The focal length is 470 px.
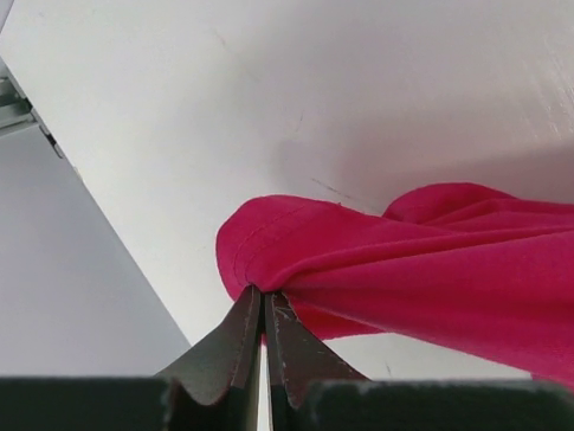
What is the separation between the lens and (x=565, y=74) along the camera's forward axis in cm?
13.8

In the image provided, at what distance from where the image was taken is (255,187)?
0.729 feet

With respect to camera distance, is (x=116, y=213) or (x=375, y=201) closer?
(x=375, y=201)

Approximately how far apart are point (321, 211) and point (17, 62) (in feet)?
0.801

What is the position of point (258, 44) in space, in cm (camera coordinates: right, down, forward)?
(-1.2, -6.8, 18.9)

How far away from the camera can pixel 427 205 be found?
168 millimetres

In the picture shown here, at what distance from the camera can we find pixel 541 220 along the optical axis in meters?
0.147

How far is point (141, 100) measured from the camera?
0.784ft

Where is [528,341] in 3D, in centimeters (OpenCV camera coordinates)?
(7.2, 3.8, 13.9)

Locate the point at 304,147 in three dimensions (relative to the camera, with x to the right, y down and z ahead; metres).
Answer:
(0.007, -0.028, 0.198)

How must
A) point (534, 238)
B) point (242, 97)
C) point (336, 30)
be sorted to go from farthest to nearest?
point (242, 97) → point (336, 30) → point (534, 238)

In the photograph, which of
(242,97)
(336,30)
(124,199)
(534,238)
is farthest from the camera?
(124,199)

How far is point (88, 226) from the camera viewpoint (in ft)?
1.086

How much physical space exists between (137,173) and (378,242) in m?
0.173

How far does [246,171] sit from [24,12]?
0.537 ft

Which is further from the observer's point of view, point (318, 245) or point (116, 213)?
point (116, 213)

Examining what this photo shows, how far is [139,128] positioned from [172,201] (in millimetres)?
44

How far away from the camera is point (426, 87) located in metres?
0.161

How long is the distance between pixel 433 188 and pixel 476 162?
0.017 meters

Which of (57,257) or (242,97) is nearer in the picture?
(242,97)

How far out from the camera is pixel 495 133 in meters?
0.155

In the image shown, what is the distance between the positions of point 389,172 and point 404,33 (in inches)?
1.95

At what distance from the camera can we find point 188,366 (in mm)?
81
